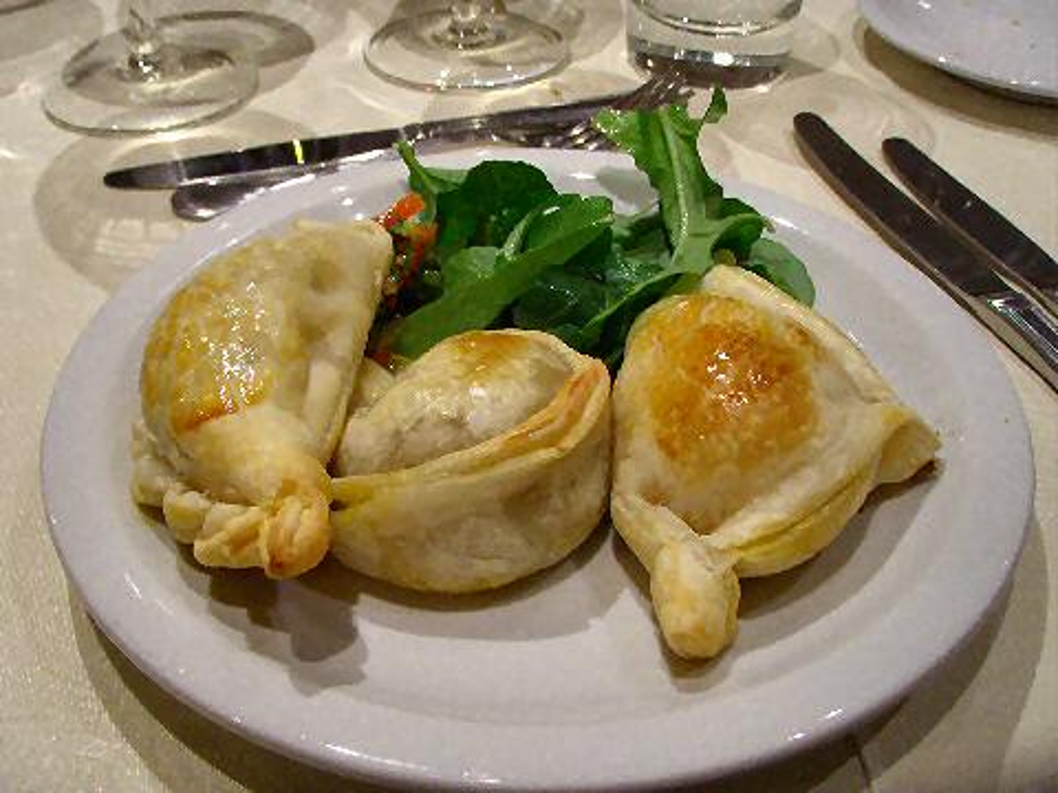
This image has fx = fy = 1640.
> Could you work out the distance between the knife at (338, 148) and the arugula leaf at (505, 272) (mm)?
141 millimeters
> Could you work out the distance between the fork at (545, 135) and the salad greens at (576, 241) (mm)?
131 millimeters
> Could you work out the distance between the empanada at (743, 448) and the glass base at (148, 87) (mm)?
319 millimeters
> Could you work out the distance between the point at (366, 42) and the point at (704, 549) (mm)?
335 millimeters
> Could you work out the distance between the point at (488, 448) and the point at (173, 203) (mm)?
194 millimeters
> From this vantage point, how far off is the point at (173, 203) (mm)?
512 millimeters
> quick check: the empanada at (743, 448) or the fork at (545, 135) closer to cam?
the empanada
